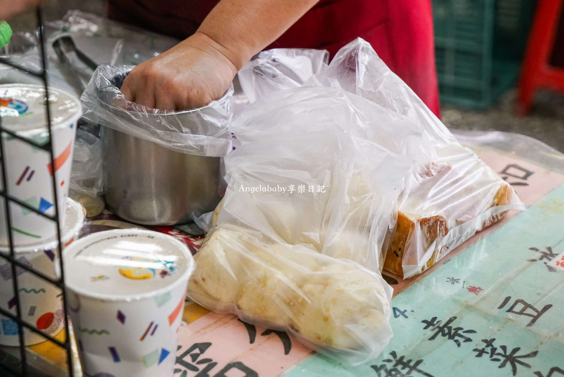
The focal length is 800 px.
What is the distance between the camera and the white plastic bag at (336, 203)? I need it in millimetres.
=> 738 millimetres
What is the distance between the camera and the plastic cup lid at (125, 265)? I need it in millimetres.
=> 585 millimetres
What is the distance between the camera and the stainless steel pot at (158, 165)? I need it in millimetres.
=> 758 millimetres
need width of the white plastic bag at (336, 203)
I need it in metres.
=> 0.226 metres
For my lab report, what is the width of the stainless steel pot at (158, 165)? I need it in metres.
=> 0.153 metres
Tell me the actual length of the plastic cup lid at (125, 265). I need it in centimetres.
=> 9.4 centimetres
